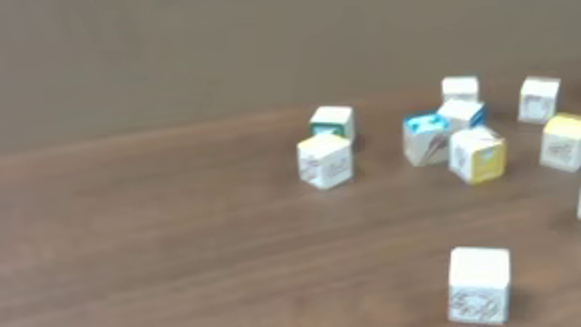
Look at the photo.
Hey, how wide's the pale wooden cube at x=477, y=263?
It measures about 0.032 meters.

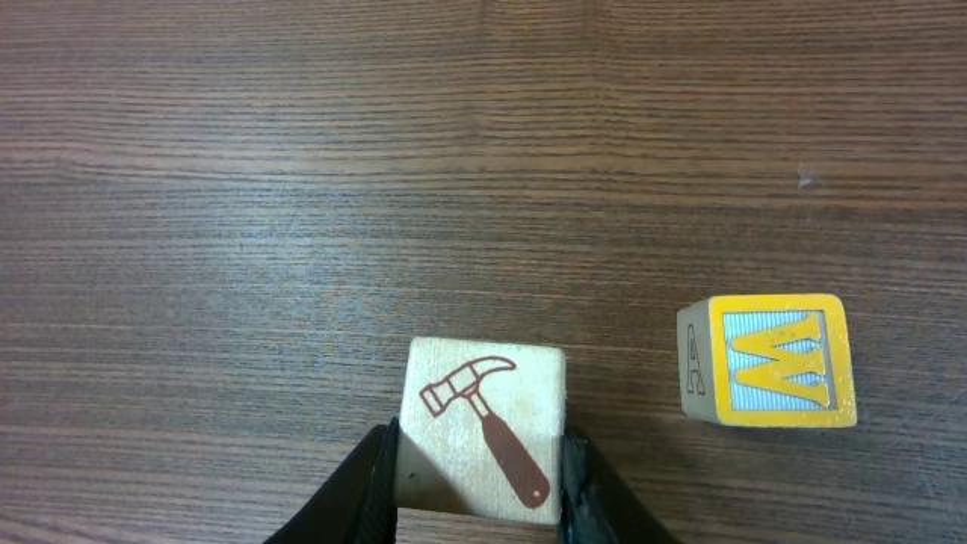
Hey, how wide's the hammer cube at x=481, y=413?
It measures about 0.029 meters.

